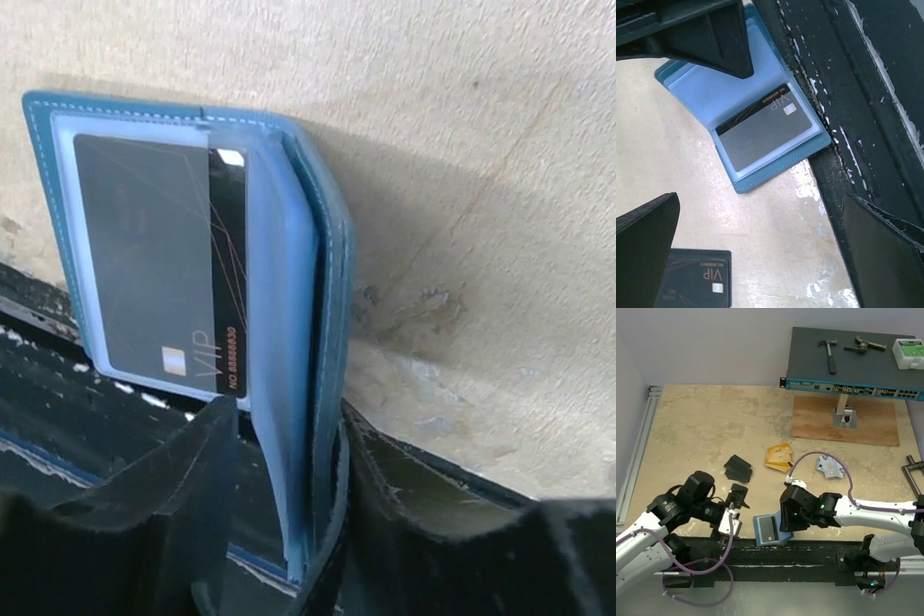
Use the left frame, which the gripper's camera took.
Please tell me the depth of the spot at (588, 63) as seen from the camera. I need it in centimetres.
Roughly 12.2 cm from the viewpoint.
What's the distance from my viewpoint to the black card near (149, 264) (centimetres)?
The black card near (149, 264) sits about 17.4 cm away.
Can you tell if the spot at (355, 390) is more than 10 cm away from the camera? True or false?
True
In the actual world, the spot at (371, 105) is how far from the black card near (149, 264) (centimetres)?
Around 8.3 cm.
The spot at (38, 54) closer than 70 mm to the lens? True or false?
False
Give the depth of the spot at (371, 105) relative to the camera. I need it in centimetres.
It's about 14.1 cm away.
